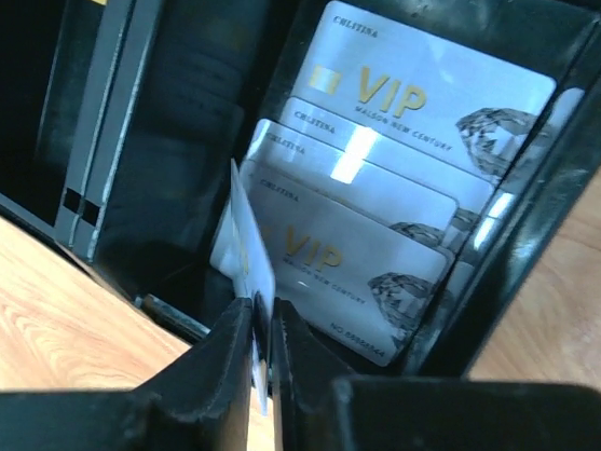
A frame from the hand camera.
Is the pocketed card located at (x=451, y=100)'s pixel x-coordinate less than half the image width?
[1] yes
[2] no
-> 2
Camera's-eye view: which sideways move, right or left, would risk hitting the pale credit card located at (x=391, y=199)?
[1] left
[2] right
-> 2
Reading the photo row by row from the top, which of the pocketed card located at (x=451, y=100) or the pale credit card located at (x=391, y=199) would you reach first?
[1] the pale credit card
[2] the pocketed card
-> 2
